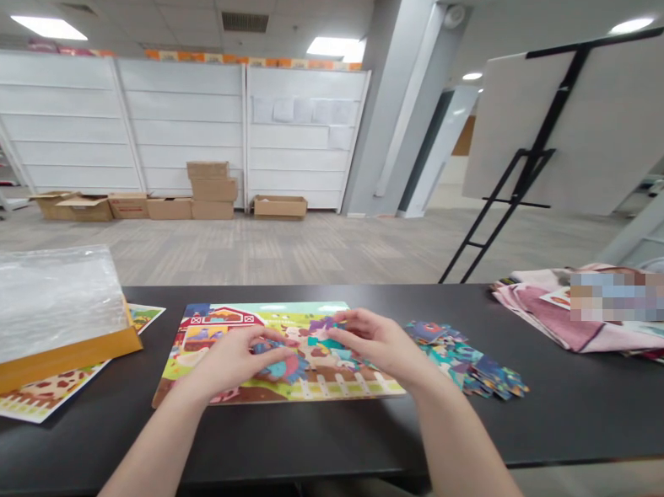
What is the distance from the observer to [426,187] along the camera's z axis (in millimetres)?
3394

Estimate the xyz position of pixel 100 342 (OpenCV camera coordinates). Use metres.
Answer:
(-0.312, 0.170, 0.281)

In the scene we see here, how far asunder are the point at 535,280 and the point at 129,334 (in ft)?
2.613

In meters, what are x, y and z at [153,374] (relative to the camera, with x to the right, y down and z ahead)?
(-0.233, 0.221, 0.285)

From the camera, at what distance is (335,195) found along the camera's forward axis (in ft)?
10.651

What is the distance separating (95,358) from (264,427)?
0.834ft

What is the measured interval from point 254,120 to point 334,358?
9.419 ft

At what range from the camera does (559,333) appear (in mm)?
550

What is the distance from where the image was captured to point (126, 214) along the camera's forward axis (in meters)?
2.394

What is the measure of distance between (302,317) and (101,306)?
326 millimetres

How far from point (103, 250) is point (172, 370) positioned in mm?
264

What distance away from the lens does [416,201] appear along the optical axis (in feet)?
11.198

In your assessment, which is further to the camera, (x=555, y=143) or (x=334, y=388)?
(x=555, y=143)

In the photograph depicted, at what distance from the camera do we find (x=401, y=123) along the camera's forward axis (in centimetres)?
281.2

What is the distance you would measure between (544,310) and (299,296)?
120.5cm

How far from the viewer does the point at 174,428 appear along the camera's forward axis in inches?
7.25

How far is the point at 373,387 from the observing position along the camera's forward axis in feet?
1.127

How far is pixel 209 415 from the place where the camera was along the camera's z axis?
0.261 meters

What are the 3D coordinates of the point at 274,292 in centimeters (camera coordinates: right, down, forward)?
(-36.8, 36.8, 159.7)
